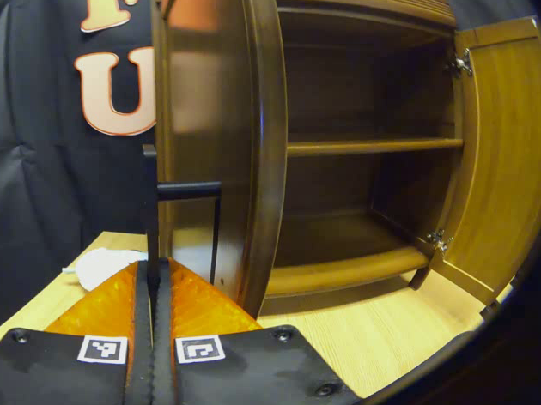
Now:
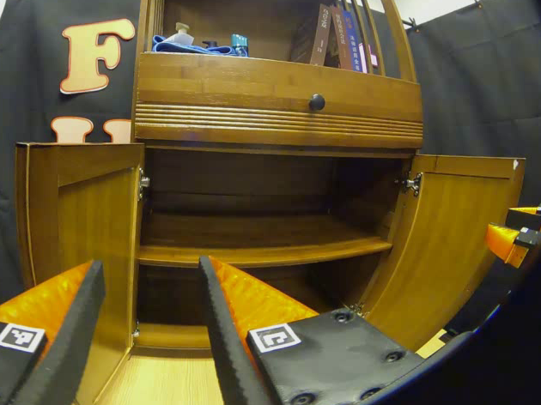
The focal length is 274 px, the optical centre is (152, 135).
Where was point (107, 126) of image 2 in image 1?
[132, 56]
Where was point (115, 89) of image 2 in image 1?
[137, 22]
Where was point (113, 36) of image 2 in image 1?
out of view
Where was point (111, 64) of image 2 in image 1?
[130, 1]
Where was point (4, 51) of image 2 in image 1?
[23, 7]
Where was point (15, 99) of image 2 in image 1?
[37, 50]
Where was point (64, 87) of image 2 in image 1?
[85, 26]
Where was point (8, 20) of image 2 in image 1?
out of view
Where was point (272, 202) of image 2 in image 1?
[319, 117]
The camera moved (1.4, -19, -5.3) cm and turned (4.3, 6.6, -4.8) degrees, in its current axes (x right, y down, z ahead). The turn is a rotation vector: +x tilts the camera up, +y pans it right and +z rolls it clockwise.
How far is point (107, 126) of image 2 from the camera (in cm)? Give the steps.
In image 1: (132, 56)
Lens distortion: too large to triangulate
Estimated depth ≈ 95.1 cm
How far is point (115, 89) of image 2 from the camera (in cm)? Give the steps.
In image 1: (137, 22)
Lens distortion: too large to triangulate
Estimated depth ≈ 95.3 cm
